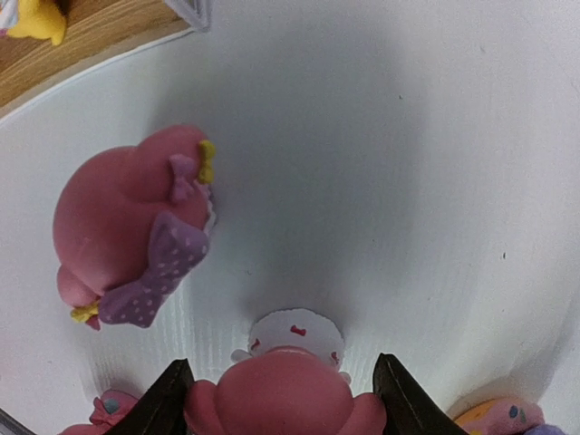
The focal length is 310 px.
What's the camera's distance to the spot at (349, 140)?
Roughly 10.0 cm.
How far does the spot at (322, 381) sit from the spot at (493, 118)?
roughly 10.5 cm
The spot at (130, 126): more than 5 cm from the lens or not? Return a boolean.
True
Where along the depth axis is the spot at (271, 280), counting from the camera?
Around 11.1 cm.
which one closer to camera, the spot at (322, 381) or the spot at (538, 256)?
The spot at (322, 381) is nearer the lens.
